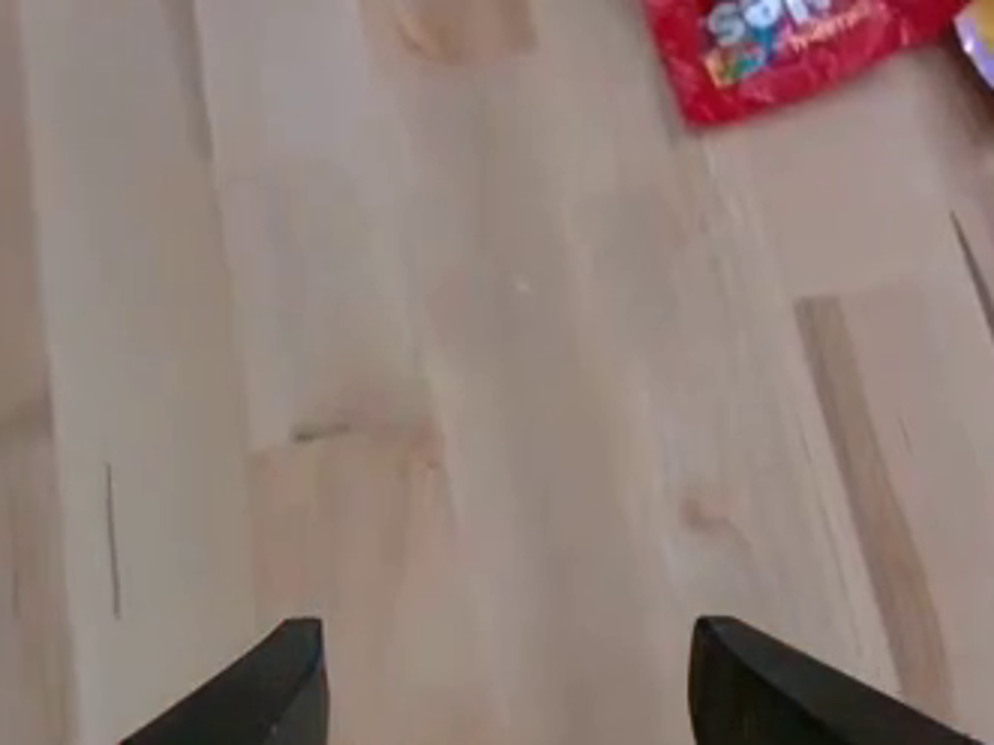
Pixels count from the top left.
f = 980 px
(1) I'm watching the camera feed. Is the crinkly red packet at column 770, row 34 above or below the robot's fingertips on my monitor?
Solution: above
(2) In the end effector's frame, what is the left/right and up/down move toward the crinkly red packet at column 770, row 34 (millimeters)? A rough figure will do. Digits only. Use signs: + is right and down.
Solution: (+70, -80)
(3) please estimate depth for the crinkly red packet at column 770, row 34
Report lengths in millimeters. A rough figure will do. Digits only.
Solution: 237
